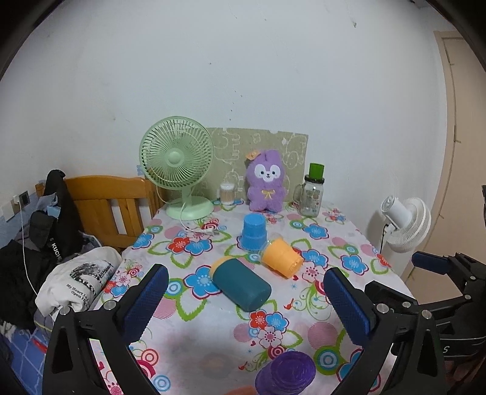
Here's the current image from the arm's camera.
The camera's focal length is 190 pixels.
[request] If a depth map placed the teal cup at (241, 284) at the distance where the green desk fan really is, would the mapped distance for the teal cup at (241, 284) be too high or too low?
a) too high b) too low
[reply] a
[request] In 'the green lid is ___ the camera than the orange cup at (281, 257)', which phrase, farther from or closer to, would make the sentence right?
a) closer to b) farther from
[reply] b
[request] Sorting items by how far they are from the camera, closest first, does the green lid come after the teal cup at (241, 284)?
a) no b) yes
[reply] b
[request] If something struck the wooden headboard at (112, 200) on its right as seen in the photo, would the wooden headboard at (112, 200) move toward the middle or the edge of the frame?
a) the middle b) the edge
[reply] b
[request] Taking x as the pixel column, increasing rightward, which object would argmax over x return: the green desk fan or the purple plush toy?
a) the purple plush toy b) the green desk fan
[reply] a
